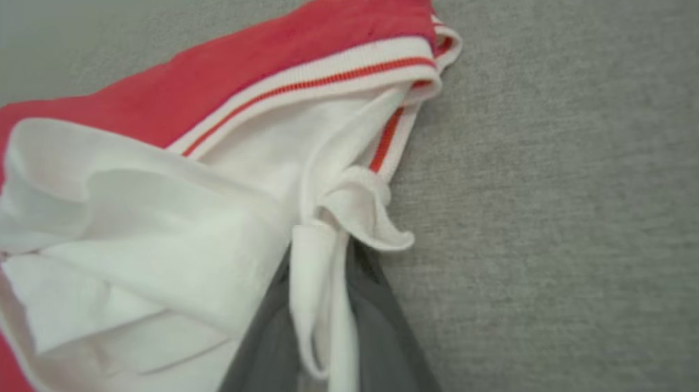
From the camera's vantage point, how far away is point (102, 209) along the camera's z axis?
8.9cm

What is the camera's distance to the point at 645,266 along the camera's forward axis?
0.078 meters

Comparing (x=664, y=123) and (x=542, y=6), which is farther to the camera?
(x=542, y=6)

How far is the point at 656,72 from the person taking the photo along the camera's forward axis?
3.95 inches

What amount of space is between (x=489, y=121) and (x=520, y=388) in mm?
71

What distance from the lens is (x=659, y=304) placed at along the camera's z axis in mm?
74

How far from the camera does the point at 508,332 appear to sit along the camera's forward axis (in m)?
0.078

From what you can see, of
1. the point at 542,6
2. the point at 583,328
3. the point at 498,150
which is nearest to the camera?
the point at 583,328

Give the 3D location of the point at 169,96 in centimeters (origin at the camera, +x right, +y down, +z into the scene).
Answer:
(-6.9, -3.9, 12.6)

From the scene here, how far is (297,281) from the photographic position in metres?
0.075

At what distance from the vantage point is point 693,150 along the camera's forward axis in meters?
0.087

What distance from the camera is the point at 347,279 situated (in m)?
0.078

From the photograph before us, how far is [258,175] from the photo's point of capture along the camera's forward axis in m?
0.104

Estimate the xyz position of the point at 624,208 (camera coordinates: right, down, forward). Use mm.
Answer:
(65, 3, 85)

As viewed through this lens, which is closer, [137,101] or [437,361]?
[437,361]

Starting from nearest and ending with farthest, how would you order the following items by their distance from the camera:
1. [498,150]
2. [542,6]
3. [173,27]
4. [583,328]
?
[583,328] < [498,150] < [542,6] < [173,27]

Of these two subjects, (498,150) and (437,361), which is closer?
(437,361)

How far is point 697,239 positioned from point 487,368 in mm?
54

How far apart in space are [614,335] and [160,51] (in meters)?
0.218

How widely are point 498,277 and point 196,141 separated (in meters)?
0.097

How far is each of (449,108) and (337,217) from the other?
5.5 centimetres

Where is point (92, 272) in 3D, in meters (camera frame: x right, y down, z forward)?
(-0.071, 0.021, 0.087)

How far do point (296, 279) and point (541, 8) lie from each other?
12.5cm
